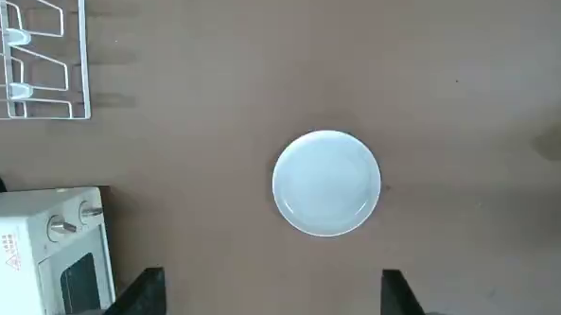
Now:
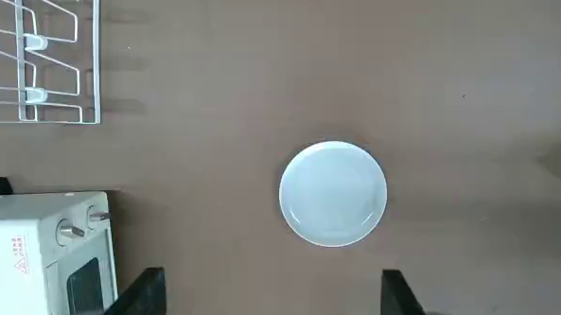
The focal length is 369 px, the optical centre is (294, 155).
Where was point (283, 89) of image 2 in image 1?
[273, 79]
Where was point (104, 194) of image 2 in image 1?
[97, 189]
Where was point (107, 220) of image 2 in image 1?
[100, 215]
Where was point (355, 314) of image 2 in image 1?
[352, 303]
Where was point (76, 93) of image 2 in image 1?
[64, 88]
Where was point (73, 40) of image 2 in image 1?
[59, 34]
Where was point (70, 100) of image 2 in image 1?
[59, 96]
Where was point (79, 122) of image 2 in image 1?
[69, 118]
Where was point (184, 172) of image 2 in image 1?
[176, 165]
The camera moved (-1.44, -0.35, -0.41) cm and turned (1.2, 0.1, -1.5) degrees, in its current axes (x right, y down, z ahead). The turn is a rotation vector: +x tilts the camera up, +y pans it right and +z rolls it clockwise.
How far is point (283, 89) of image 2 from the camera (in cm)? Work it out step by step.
Same point in image 1: (273, 79)
Lens distortion: small
With the camera's turn undone = (273, 79) rotated by (-1.2, -0.1, 1.5) degrees = (274, 86)
Shift in x = 274 - 283 = -9 px, too small to triangulate
Depth by eye: about 63.3 cm
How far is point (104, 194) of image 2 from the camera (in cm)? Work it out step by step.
Same point in image 1: (97, 189)
Lens distortion: small
With the camera's turn undone = (97, 189) rotated by (-1.2, -0.1, 1.5) degrees = (95, 192)
Shift in x = 95 - 104 = -9 px, too small to triangulate
Depth by eye: about 62.5 cm
